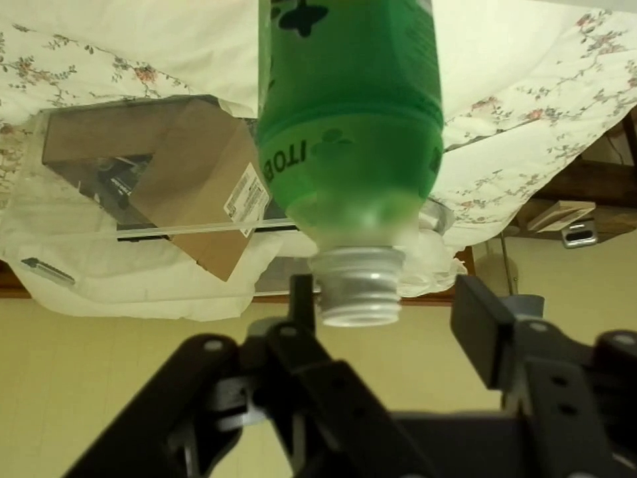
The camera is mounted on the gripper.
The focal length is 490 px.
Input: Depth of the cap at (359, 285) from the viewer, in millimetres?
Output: 147
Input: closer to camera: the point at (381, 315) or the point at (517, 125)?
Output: point at (381, 315)
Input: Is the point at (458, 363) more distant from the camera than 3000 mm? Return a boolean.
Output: False
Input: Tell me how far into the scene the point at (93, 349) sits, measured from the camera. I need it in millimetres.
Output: 1393
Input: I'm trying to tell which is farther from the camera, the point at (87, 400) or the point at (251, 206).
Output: point at (87, 400)
